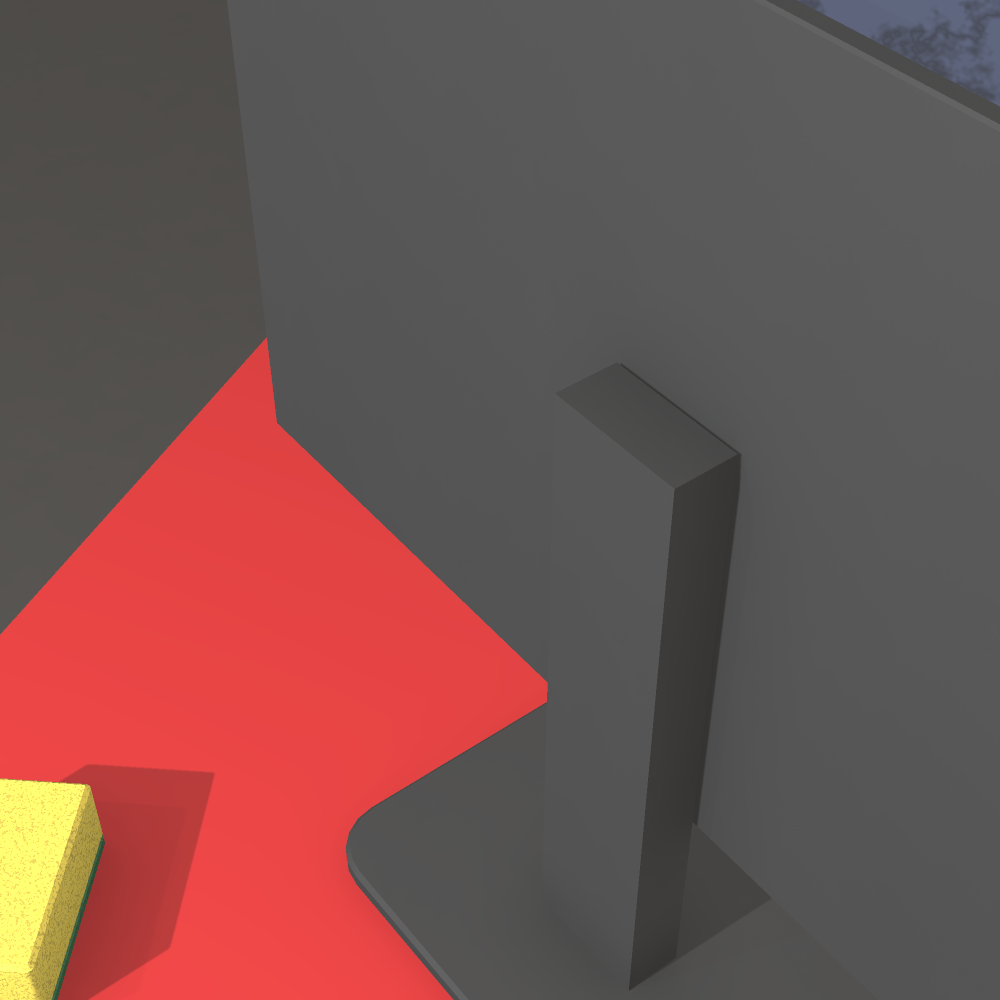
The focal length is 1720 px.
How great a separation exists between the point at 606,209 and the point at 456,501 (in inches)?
7.71

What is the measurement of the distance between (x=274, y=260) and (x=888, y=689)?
1.124 ft

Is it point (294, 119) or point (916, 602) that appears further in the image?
point (294, 119)

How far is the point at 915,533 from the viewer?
46.1 centimetres

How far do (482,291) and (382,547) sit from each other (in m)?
0.31

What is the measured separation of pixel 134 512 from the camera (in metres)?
0.90

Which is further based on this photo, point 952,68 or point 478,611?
point 952,68

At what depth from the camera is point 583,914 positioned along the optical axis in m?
0.69

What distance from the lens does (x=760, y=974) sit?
688 mm

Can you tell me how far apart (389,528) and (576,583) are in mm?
191

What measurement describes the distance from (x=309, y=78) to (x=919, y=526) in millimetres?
297

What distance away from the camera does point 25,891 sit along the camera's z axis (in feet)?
2.23

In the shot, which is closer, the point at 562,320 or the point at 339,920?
the point at 562,320

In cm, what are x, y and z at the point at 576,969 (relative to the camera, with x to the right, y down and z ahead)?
(3.1, 18.8, 69.0)

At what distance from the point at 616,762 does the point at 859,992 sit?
164 mm

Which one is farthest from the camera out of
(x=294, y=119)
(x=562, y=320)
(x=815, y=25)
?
(x=294, y=119)

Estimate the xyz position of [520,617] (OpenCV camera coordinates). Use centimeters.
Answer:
(0.8, 4.6, 68.0)

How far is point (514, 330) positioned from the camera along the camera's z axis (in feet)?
1.93

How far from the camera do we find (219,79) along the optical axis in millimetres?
2765

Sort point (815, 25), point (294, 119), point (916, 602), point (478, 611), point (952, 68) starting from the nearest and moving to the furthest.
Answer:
1. point (815, 25)
2. point (916, 602)
3. point (294, 119)
4. point (478, 611)
5. point (952, 68)

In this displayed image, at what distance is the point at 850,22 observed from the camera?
2.589 ft

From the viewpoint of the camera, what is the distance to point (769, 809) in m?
0.59

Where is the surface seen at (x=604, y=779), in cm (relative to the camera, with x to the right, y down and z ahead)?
(3.7, 10.0, 61.8)
